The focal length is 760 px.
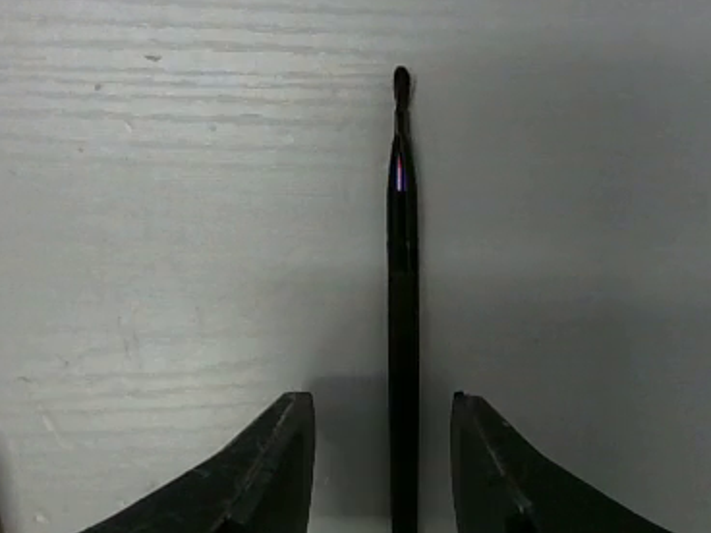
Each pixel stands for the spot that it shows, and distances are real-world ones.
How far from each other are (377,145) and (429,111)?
0.01 meters

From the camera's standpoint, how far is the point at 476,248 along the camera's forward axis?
14.8 cm

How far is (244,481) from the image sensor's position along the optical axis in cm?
9.7

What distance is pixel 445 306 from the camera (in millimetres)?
151

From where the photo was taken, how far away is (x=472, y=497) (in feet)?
0.38

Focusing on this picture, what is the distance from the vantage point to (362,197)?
0.484 feet

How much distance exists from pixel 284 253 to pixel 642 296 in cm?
7.1

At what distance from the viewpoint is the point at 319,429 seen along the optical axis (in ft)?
0.51

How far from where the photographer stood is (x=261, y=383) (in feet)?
0.51

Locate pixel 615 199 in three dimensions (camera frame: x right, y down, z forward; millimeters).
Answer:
(50, -13, 145)

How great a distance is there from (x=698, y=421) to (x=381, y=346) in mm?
67

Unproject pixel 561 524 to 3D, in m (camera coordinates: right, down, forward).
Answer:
(0.022, 0.028, 0.080)

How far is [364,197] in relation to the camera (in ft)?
0.48

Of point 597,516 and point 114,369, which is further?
point 114,369

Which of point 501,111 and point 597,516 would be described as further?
point 501,111

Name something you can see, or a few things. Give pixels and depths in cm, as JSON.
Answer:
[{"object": "slim thin black brush", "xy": [404, 288], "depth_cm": 14.8}]

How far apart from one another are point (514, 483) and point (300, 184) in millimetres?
76
